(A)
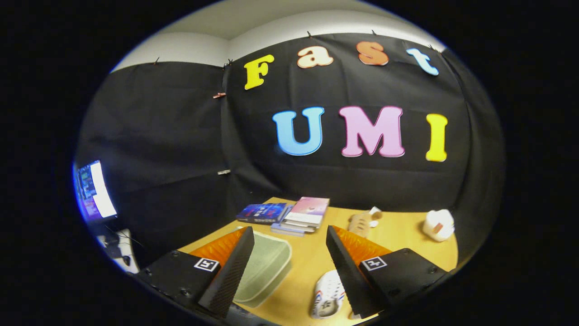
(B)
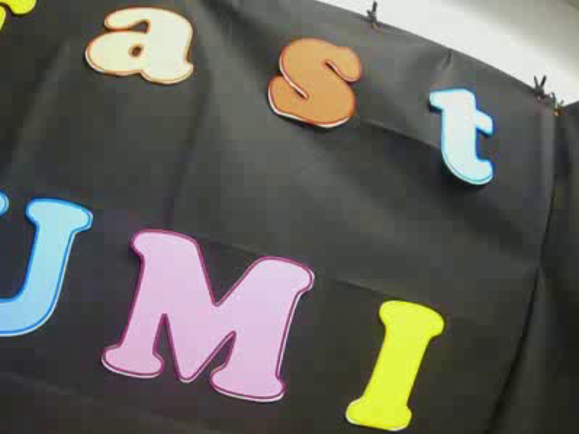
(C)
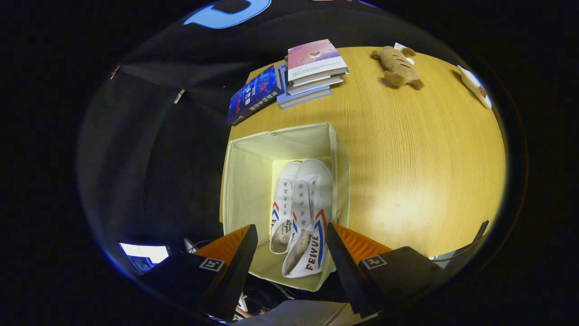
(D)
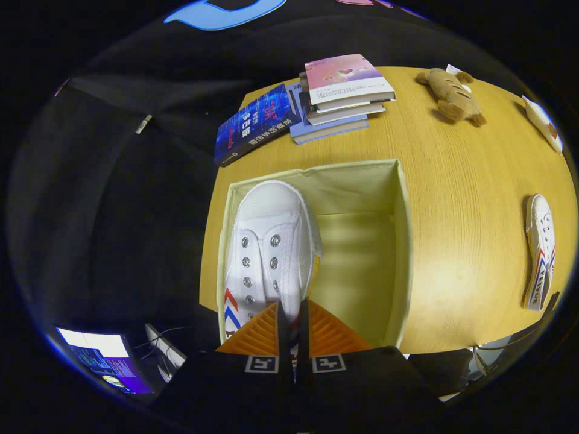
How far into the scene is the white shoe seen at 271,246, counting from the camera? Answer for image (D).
14.6 centimeters

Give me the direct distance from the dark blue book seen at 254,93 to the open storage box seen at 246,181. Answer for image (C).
35.1 centimeters

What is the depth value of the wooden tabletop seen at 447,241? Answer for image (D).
24.2 centimeters

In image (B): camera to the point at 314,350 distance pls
93.4 centimeters

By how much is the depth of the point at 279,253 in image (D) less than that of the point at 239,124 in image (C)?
39.1 centimeters

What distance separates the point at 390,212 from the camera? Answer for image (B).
106.1 centimeters

